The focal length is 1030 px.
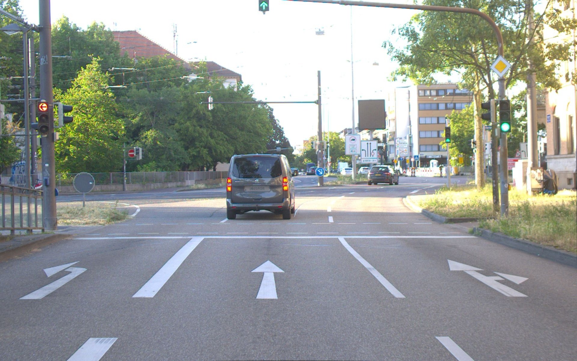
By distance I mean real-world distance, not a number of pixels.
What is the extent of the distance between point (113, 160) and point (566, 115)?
1367 inches

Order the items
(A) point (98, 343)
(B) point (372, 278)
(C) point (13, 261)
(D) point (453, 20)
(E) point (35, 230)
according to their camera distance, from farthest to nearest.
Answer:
(D) point (453, 20) > (E) point (35, 230) > (C) point (13, 261) > (B) point (372, 278) > (A) point (98, 343)

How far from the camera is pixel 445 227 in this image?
26730 mm

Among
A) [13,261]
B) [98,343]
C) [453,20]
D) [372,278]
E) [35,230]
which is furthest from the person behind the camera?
[453,20]

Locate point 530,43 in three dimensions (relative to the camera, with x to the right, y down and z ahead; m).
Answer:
(7.05, -3.83, 29.81)

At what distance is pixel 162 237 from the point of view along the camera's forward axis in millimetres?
22322

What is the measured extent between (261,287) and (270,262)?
3.45 m

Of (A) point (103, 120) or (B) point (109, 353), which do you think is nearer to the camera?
(B) point (109, 353)

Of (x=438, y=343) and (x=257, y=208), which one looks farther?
(x=257, y=208)

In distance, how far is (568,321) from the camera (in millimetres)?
10390

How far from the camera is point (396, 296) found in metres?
12.4

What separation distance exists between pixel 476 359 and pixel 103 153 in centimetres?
6640

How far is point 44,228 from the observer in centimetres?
2224

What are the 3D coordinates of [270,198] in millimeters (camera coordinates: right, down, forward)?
(-440, 607, 28752)

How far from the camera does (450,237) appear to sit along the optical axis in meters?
22.7

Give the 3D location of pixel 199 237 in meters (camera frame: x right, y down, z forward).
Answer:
(-1.90, 1.31, 22.47)

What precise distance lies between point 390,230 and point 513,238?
17.2ft

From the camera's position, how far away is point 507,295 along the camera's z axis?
12390mm

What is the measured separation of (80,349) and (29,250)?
374 inches

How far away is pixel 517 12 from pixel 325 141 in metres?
43.8

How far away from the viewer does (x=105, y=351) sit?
864 centimetres

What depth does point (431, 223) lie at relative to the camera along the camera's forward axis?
28.1 m

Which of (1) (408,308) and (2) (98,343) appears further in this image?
(1) (408,308)
